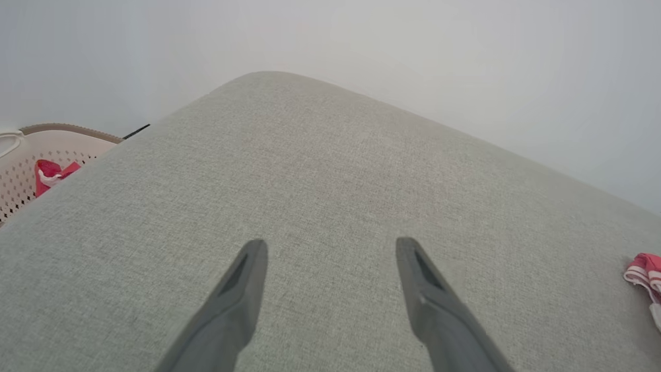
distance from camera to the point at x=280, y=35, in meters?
~0.623 m.

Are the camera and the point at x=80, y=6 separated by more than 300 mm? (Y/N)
Y.

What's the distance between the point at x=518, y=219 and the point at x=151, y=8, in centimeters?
~75.3 cm.

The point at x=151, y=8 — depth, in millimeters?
~655 mm.

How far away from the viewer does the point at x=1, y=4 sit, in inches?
~17.7 in.

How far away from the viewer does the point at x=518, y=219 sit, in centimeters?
~28.3 cm.

